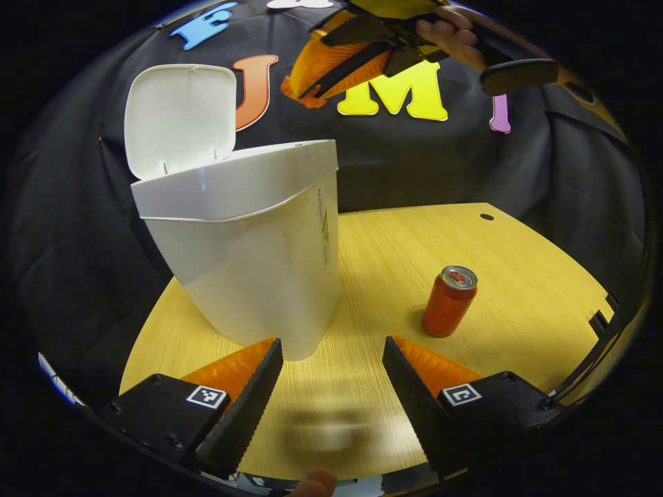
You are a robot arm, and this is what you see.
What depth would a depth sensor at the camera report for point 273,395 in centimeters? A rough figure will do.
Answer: 22 centimetres.
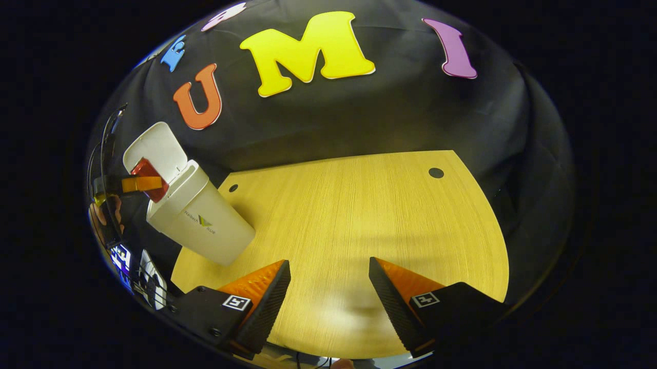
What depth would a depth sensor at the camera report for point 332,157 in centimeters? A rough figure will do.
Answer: 65 centimetres.
